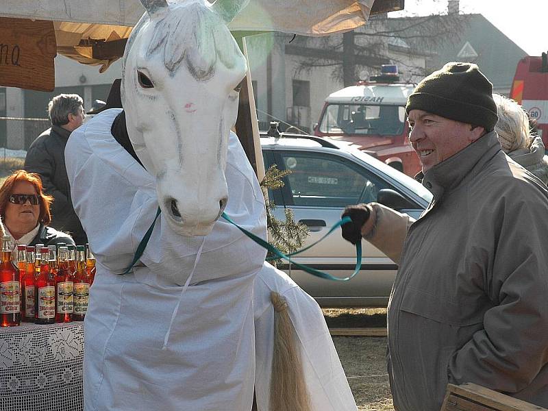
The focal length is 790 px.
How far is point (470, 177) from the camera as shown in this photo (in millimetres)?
2557

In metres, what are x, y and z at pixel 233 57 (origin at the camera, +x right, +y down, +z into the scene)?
(-0.11, -0.41, 2.18)

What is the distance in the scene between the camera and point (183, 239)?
2.35m

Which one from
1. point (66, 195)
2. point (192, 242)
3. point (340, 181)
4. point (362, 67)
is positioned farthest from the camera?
point (362, 67)

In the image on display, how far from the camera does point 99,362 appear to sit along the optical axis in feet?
8.37

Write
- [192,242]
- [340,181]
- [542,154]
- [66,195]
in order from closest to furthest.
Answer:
[192,242] < [542,154] < [66,195] < [340,181]

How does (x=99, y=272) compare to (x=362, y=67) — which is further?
(x=362, y=67)

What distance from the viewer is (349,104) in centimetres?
1367

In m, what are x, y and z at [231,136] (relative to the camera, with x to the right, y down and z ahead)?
(-0.15, -0.25, 2.80)

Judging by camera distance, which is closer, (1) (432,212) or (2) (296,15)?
(1) (432,212)

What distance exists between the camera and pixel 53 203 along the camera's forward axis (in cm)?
620

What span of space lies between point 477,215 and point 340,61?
27.0 metres

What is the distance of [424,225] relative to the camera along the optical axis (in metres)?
2.69

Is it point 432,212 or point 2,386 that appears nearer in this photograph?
point 432,212

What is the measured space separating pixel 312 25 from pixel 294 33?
0.42 feet

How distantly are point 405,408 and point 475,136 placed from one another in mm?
951

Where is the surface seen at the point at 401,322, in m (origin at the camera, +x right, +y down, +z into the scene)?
(0.42, 0.39, 2.61)

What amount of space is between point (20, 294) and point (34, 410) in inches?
20.8

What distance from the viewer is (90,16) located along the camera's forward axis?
333 cm

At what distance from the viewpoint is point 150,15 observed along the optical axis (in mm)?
2211

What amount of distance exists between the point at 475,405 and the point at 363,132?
456 inches

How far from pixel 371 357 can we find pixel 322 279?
90 centimetres

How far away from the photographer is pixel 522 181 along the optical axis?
94.7 inches
